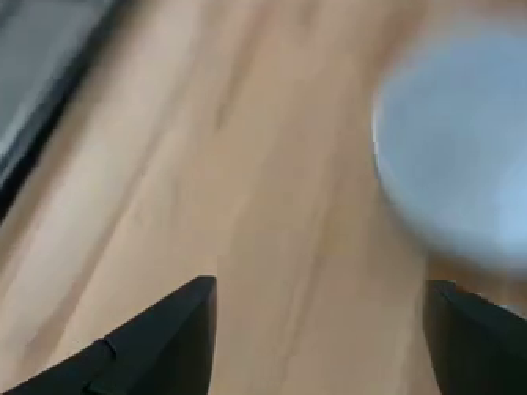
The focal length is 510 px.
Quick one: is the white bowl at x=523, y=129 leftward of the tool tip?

No.

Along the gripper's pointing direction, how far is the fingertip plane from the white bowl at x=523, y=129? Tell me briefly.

9.4 in or so.

